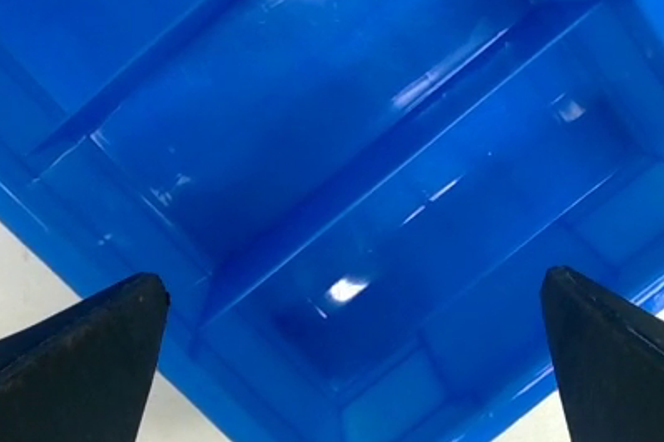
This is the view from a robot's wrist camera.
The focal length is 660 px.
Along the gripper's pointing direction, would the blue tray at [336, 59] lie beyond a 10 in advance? no
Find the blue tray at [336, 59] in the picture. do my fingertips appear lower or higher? lower
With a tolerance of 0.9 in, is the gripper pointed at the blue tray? no
